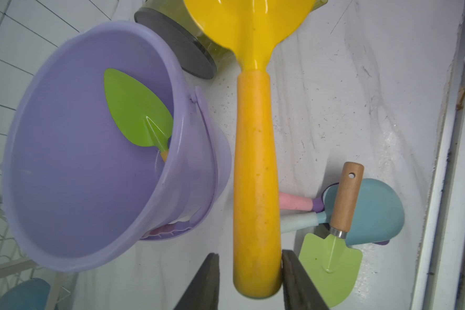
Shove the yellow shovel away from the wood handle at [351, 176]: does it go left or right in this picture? left
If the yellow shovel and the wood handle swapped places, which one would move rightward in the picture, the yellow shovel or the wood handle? the yellow shovel
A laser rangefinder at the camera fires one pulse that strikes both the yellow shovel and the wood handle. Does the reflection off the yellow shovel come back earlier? yes
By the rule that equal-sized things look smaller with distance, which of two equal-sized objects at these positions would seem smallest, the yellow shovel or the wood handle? the wood handle
